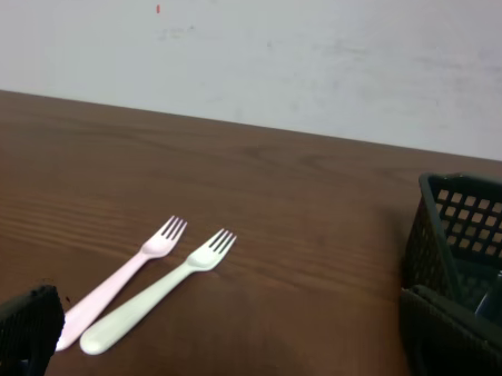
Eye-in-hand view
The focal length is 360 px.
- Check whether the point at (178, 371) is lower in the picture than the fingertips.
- Yes.
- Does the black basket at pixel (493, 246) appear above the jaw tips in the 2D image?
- Yes.
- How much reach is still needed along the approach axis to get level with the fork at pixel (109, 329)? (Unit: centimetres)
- 11.4cm.
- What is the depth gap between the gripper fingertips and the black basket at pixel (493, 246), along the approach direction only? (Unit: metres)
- 0.208m.
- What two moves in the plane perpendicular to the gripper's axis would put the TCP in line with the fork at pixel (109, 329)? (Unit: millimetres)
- 83mm left / 142mm down.
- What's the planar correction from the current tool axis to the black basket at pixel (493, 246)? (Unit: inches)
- 10.1in right / 5.5in down.
